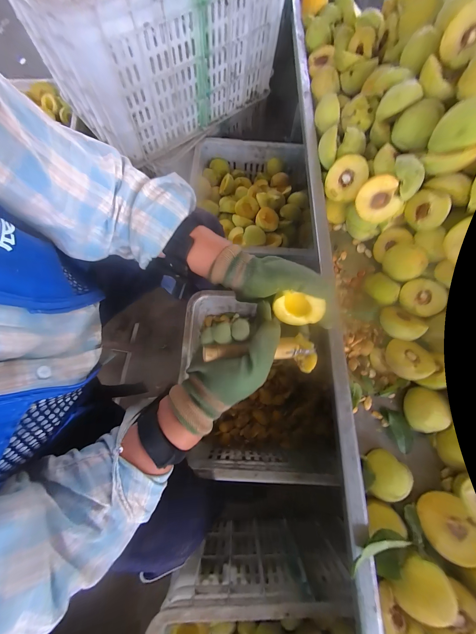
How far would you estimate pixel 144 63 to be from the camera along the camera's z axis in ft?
1.42

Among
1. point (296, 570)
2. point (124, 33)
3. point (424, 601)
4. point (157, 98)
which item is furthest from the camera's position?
point (157, 98)

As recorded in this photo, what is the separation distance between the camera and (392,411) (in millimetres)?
326

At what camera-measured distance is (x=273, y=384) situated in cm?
54.7

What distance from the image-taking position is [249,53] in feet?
1.83

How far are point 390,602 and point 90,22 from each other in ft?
2.88

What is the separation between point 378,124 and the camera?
365mm

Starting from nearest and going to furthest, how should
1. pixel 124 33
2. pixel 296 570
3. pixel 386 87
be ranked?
pixel 386 87
pixel 124 33
pixel 296 570

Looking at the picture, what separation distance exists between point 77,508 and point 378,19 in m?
0.80

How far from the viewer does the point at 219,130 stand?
0.67m

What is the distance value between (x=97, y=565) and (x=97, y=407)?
0.22 meters

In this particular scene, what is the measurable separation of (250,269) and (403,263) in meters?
0.25

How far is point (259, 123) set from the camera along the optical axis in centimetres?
91.2

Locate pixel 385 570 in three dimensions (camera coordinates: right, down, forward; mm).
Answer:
(161, 277, 245)

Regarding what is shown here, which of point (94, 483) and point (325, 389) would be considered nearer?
point (94, 483)

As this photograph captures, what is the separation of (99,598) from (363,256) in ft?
3.37

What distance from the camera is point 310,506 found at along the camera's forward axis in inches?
23.85

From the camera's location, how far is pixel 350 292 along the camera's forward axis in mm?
371

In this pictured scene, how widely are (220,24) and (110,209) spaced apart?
21.63 inches

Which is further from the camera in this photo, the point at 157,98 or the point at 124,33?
the point at 157,98

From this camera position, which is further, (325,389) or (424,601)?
(325,389)

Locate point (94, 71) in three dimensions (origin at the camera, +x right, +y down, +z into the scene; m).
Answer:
(-0.256, -0.438, 0.400)

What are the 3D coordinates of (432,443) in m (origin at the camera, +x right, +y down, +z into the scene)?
(0.262, 0.171, 0.303)
